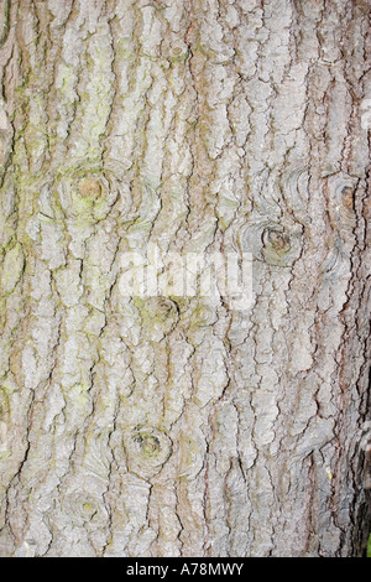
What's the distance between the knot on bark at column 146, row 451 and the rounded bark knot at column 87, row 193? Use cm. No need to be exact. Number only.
35

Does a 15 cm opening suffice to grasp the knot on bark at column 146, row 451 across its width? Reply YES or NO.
YES.

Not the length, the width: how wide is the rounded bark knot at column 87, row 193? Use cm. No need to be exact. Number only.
8

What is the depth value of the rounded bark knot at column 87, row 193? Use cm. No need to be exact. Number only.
102

